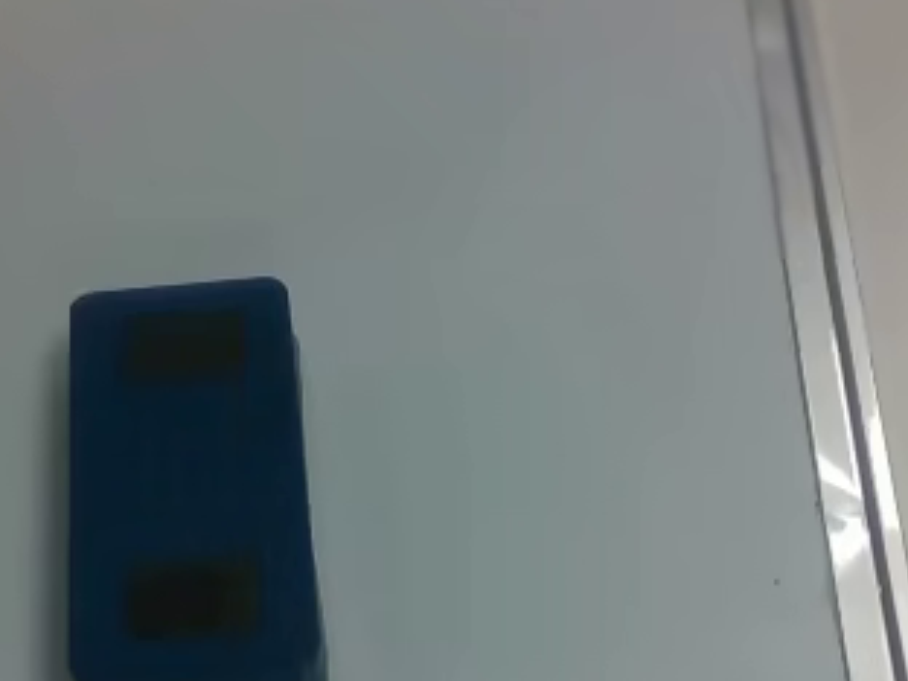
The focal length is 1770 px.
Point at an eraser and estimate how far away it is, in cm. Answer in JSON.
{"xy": [193, 499], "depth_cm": 39.9}
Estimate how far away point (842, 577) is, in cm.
42.1
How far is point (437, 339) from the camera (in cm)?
46.4
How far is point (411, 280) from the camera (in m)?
0.48
